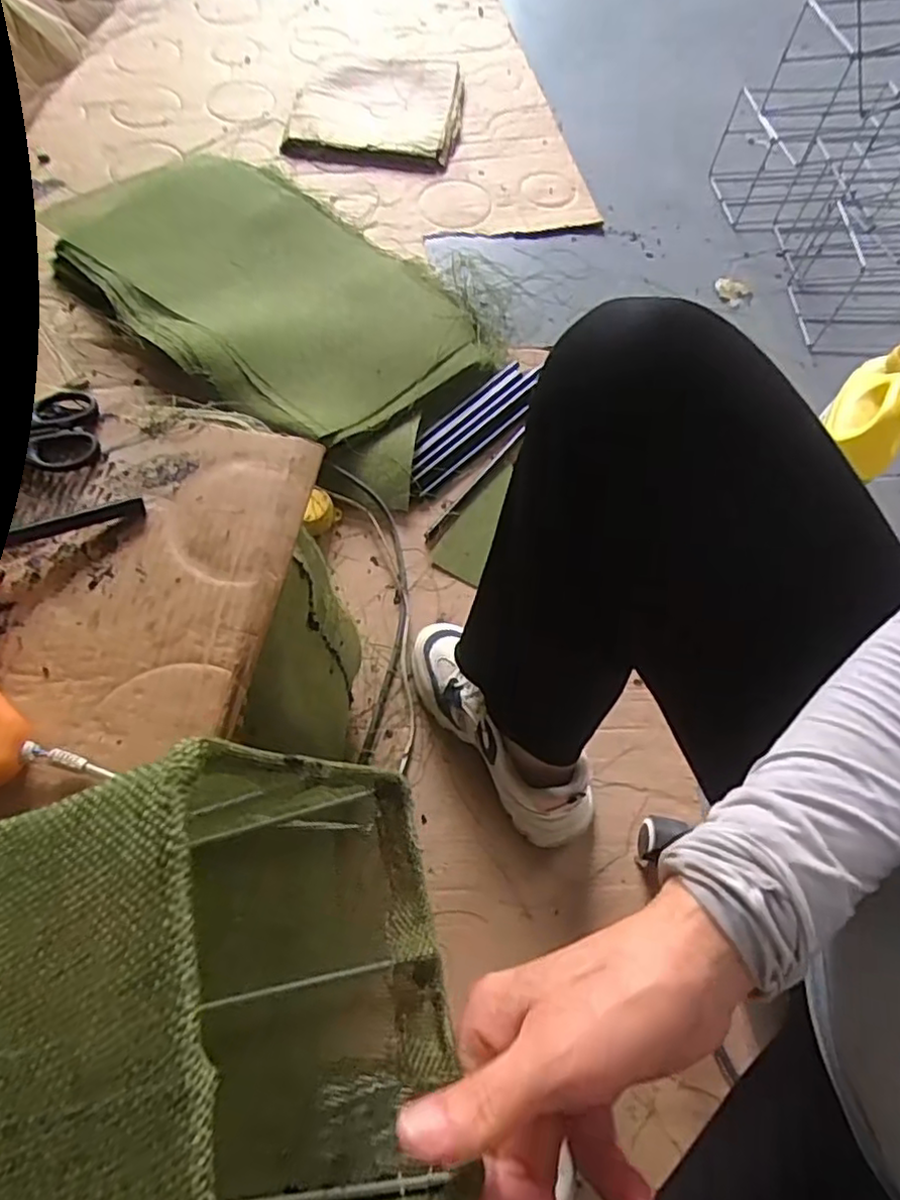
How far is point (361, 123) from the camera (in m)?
1.135
